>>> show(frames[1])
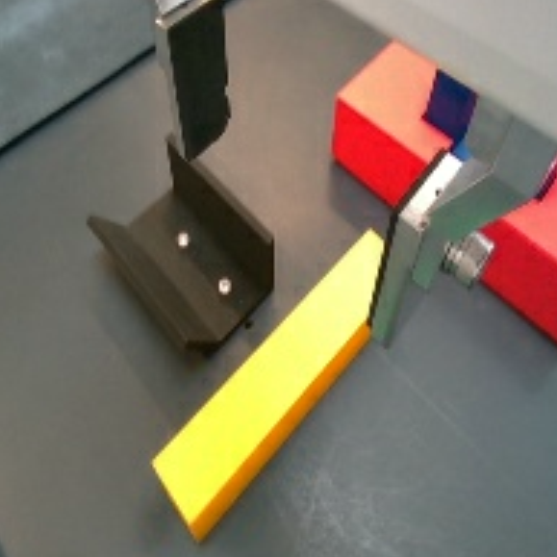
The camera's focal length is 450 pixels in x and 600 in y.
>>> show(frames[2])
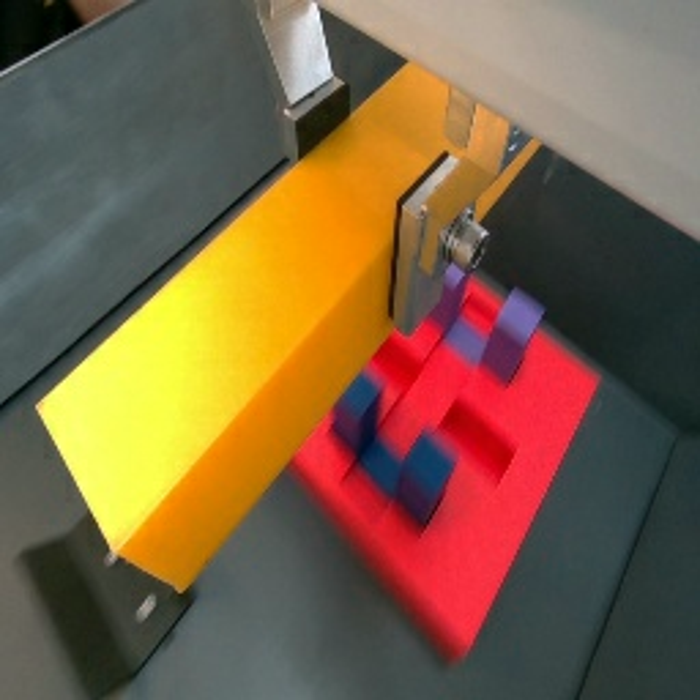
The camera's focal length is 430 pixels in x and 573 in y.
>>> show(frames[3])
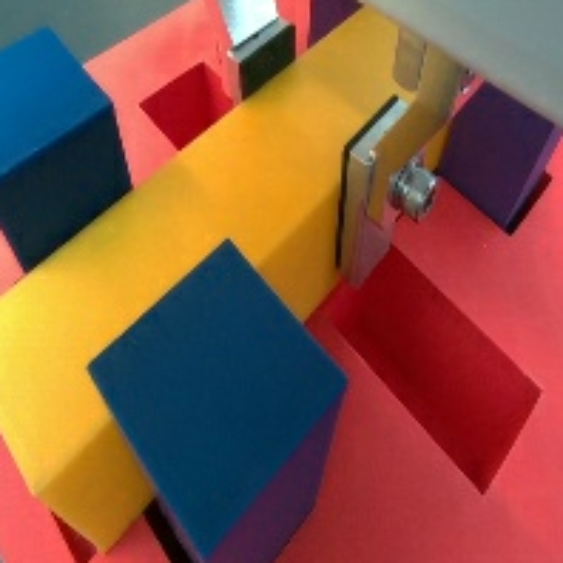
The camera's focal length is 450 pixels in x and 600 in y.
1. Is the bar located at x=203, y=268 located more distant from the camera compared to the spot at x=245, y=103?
No
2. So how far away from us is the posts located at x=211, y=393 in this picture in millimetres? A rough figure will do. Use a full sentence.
From the viewpoint of this photo, the posts located at x=211, y=393 are 69 mm away.
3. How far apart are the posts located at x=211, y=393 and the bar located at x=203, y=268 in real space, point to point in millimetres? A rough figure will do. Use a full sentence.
Measured point to point, the posts located at x=211, y=393 and the bar located at x=203, y=268 are 18 mm apart.
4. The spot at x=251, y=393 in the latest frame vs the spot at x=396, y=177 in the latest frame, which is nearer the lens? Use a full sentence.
The spot at x=251, y=393 in the latest frame and the spot at x=396, y=177 in the latest frame differ in depth, and the closer of them is the spot at x=251, y=393 in the latest frame.
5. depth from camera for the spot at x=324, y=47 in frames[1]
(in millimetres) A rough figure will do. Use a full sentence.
The depth of the spot at x=324, y=47 in frames[1] is 512 mm.
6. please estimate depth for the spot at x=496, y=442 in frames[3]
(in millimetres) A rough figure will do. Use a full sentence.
The spot at x=496, y=442 in frames[3] appears at a camera distance of 155 mm.
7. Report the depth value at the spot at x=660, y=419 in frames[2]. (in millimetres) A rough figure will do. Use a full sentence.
The spot at x=660, y=419 in frames[2] has a depth from the camera of 440 mm.
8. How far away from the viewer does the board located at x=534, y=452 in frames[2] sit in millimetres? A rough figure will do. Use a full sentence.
From the lens, the board located at x=534, y=452 in frames[2] is about 369 mm away.
